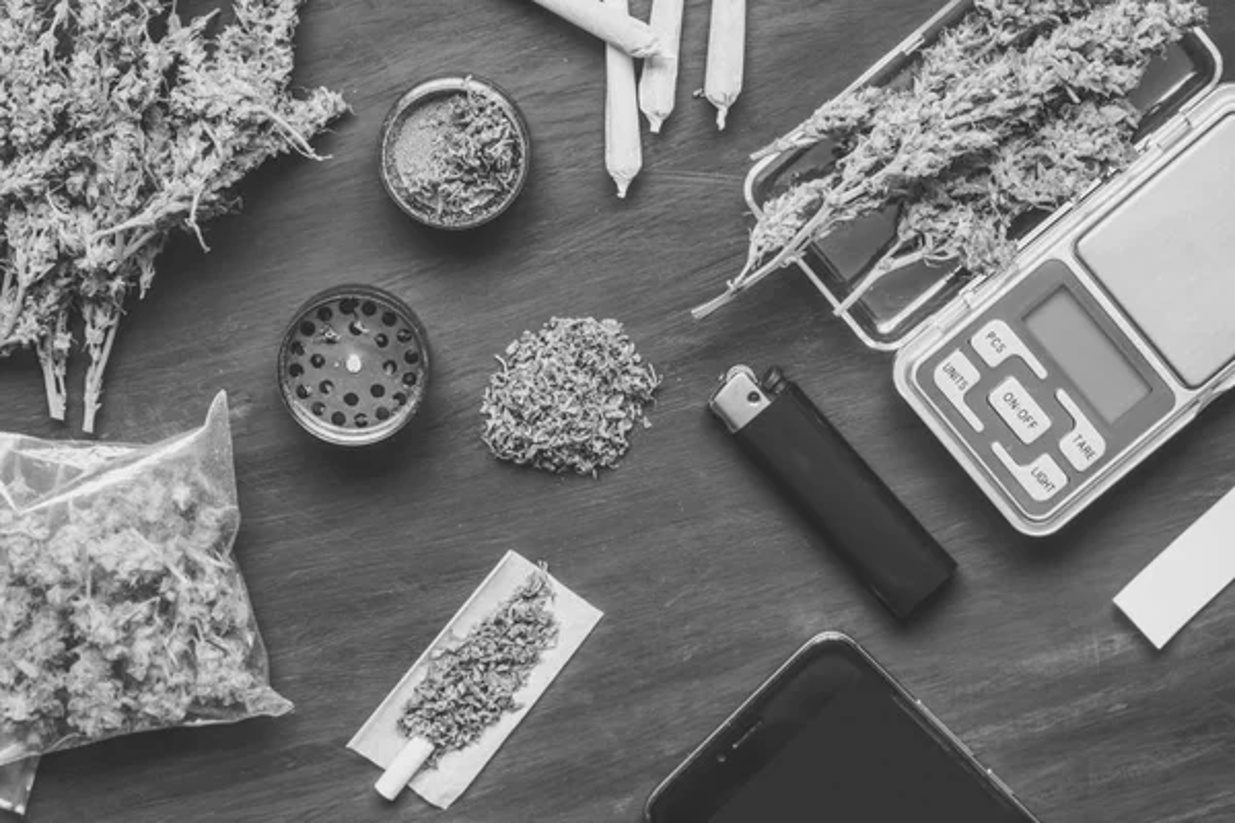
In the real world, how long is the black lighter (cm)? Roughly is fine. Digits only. 8
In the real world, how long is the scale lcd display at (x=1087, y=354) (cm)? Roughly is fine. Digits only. 3
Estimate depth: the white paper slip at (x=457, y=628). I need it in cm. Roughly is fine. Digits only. 51
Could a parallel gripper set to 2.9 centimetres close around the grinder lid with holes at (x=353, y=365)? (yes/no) No
